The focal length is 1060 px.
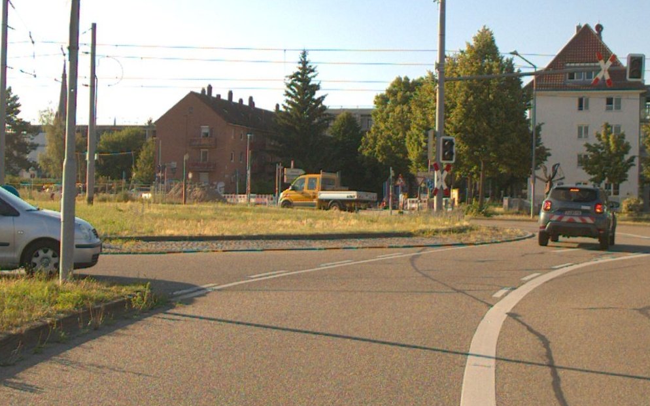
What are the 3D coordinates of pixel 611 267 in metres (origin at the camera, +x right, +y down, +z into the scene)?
(5.70, 1.22, 21.48)

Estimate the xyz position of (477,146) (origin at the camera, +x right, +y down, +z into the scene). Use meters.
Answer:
(10.17, -3.61, 71.29)

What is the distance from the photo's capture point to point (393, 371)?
887cm

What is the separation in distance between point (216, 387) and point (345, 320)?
424 cm

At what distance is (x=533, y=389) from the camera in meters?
8.37

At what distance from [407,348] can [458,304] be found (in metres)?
4.07

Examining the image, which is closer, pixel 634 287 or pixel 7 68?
pixel 634 287

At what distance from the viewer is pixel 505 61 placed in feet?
237

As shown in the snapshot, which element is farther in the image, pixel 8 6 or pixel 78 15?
pixel 8 6

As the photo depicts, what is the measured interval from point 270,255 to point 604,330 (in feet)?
31.1

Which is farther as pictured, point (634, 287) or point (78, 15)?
point (634, 287)

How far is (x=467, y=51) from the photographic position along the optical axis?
74.0 metres

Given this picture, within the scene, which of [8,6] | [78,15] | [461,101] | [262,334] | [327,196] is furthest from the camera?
[461,101]

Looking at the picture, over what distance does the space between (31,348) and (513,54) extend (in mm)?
61087

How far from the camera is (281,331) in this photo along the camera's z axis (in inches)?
426

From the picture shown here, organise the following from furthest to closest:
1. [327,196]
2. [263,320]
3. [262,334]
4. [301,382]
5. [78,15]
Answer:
[327,196] → [78,15] → [263,320] → [262,334] → [301,382]

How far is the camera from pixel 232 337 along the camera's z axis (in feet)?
33.6

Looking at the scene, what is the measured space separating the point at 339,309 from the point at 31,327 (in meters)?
4.59

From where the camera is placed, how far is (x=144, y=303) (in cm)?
1174

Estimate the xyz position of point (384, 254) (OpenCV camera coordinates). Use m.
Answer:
(1.24, 1.02, 22.09)

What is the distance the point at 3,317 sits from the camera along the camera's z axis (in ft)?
30.1

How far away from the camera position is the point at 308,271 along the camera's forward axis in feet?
58.1

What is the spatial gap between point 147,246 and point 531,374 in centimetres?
1296
